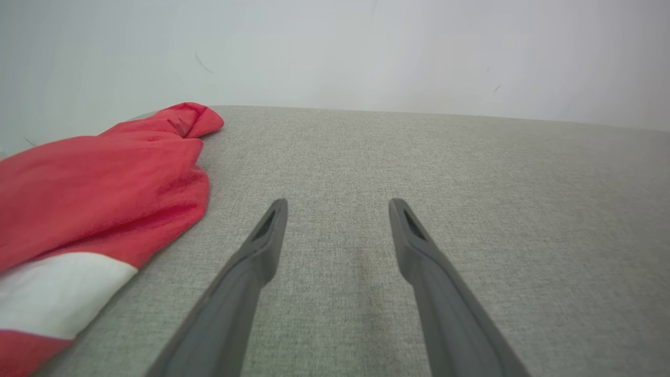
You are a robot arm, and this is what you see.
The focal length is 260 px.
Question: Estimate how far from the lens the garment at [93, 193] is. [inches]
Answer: 5.1 inches.

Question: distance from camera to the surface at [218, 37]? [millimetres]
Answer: The depth is 431 millimetres.

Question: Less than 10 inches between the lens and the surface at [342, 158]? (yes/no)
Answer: yes

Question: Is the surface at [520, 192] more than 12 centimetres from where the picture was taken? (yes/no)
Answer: yes

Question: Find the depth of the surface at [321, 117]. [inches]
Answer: It's roughly 11.8 inches from the lens.

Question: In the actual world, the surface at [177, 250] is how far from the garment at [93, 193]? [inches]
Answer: About 2.0 inches.

